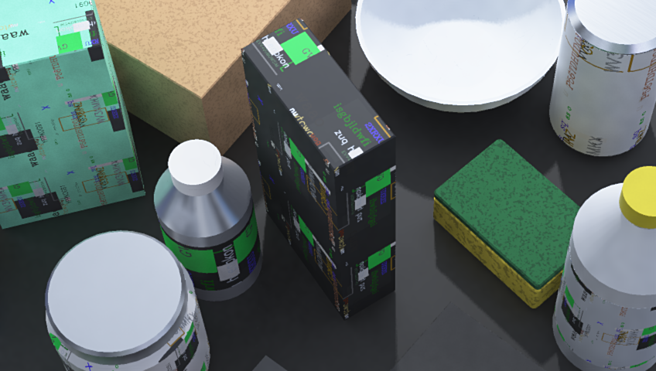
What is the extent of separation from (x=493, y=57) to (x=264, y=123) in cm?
23.1

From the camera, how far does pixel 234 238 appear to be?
82.6 centimetres

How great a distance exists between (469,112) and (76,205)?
0.881 feet

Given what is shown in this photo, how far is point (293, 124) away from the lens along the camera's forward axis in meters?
0.743

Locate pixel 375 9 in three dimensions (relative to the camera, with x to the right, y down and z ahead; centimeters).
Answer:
(3.2, -12.0, 96.1)

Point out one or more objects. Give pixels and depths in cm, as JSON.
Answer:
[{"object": "jar", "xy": [124, 308], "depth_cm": 77.4}, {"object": "sponge", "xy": [509, 220], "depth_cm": 86.7}]

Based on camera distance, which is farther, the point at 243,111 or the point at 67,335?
the point at 243,111

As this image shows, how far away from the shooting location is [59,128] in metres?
0.839

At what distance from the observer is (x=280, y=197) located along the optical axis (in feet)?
2.812

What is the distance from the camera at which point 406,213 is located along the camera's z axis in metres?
0.910

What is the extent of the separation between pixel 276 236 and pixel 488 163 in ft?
0.470

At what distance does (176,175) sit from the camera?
0.791m

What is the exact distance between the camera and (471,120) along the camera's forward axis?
0.945m

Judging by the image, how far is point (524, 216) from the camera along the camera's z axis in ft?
2.848

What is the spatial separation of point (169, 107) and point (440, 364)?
24.2cm

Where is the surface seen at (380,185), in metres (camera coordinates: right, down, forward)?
(0.029, 0.000, 0.761)

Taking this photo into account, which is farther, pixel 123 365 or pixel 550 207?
pixel 550 207

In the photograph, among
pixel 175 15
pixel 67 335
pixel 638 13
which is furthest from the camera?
pixel 175 15
